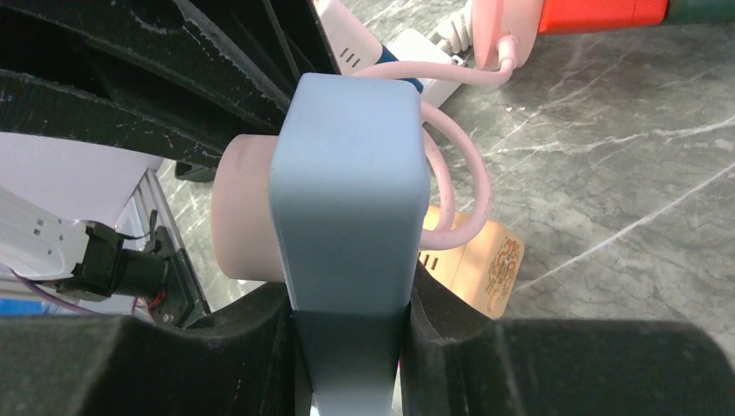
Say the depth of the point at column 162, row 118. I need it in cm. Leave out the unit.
9.5

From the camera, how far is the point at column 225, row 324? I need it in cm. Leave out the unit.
7.1

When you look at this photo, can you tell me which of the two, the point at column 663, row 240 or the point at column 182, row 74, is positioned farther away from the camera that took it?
point at column 663, row 240

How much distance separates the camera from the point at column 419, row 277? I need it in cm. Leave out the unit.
10.6

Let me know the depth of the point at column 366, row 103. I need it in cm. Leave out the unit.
7.5

